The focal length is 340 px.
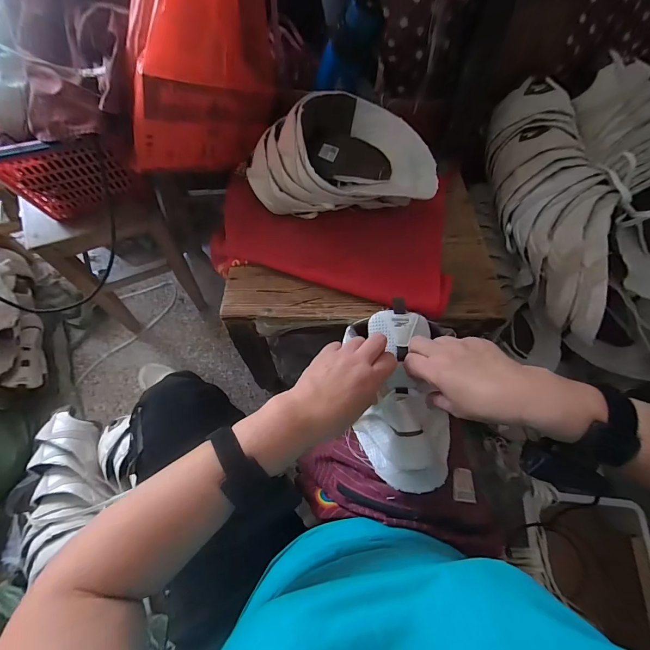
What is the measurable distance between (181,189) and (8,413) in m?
0.677

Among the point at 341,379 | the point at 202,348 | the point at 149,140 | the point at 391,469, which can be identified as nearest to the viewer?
the point at 341,379

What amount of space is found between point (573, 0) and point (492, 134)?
18.4 centimetres

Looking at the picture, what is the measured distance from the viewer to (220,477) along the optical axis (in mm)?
282

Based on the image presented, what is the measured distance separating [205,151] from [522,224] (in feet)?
1.701

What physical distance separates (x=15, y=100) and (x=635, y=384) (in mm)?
1114

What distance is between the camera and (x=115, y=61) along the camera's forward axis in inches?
16.58

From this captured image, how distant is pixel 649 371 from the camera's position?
0.577 metres

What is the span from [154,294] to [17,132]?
1.861 ft

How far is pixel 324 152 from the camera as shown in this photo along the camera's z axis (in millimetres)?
504

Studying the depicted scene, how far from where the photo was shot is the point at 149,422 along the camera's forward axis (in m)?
0.421

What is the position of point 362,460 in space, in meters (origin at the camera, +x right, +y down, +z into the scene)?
(0.050, 0.180, 0.444)

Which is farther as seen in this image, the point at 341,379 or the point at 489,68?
the point at 489,68

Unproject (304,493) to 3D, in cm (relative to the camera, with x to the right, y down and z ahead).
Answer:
(-2.9, 24.0, 47.8)

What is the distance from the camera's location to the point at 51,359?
896 millimetres

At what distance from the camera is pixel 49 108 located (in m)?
0.426

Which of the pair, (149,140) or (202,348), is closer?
(149,140)

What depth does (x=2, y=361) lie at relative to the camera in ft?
2.569

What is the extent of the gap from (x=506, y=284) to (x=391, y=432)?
0.377m

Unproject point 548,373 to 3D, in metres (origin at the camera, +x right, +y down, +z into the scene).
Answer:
(0.201, 0.043, 0.302)

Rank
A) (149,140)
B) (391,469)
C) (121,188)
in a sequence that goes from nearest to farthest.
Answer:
(391,469)
(149,140)
(121,188)

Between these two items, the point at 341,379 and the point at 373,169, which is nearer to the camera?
the point at 341,379

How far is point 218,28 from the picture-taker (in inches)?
16.41
